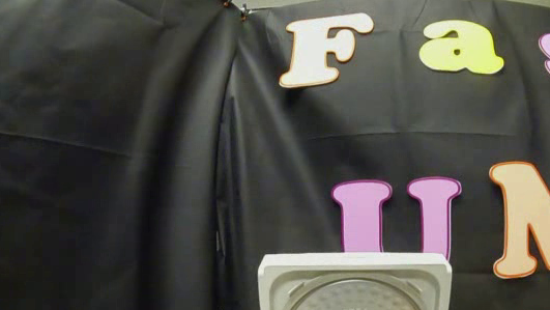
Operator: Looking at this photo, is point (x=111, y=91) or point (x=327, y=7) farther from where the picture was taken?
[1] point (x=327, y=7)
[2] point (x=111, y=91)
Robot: 1
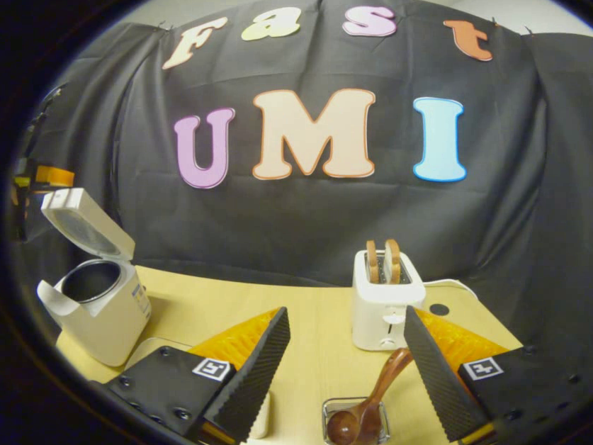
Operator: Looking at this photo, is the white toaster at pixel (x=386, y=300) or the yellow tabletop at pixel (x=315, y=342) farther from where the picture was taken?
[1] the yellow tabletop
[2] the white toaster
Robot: 1
